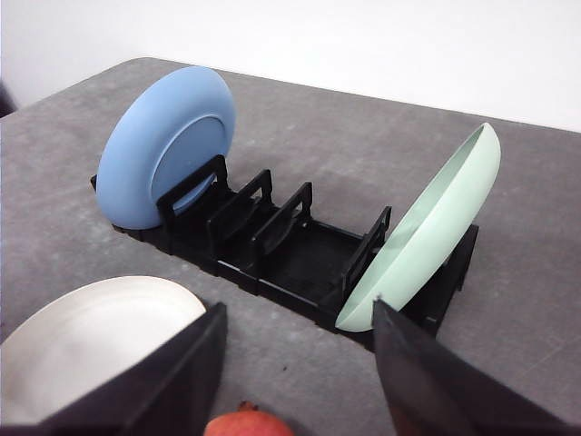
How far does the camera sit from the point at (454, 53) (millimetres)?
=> 663 millimetres.
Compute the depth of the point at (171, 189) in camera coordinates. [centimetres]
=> 45 centimetres.
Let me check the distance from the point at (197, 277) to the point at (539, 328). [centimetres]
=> 34 centimetres.
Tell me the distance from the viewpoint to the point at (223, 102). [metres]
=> 0.45 metres.
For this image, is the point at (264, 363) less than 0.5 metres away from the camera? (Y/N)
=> Y.
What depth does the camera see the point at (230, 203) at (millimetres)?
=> 423 millimetres.
